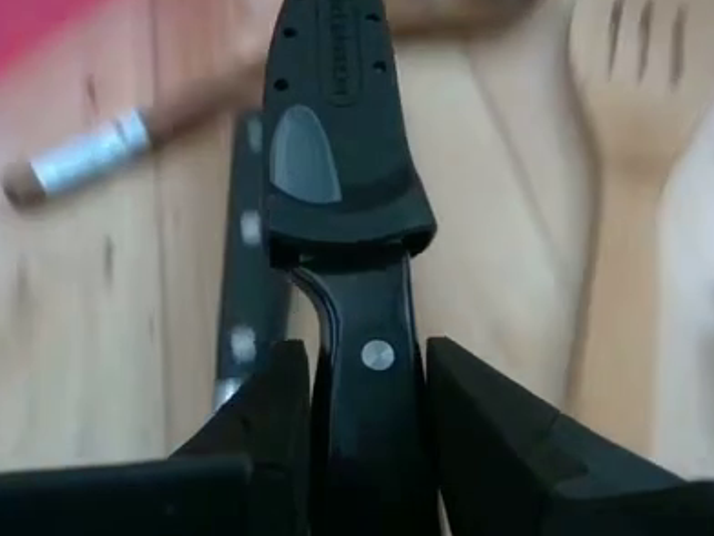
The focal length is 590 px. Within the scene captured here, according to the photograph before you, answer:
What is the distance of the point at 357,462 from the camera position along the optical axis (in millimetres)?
92

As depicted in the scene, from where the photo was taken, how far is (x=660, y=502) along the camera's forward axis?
46mm

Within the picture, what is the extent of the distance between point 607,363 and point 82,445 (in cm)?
14.5

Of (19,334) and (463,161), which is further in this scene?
(463,161)

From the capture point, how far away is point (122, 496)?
0.114 ft

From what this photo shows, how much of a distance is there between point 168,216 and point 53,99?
7.7cm

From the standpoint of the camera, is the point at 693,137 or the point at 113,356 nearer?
the point at 113,356

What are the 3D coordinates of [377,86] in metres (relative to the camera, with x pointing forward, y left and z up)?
(0.132, -0.005, 0.041)

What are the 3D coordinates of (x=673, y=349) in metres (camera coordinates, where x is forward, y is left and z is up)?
(0.174, -0.091, -0.023)

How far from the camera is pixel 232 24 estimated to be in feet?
0.808

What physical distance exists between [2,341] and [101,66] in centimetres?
12.0

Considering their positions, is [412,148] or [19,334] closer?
[19,334]

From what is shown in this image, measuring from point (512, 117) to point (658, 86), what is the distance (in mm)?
60

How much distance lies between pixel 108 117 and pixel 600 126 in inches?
7.15

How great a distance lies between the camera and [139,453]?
0.496ft

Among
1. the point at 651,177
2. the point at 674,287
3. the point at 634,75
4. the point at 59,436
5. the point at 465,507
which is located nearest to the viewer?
the point at 465,507

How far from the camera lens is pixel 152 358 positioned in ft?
0.542

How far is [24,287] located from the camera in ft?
0.575

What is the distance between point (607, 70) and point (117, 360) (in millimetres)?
205

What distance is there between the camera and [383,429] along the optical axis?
0.311ft

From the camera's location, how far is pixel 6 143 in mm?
207

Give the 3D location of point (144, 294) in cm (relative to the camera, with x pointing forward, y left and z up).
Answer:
(17.6, 6.4, -0.8)

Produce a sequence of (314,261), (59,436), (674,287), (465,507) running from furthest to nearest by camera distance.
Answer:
(674,287), (59,436), (314,261), (465,507)
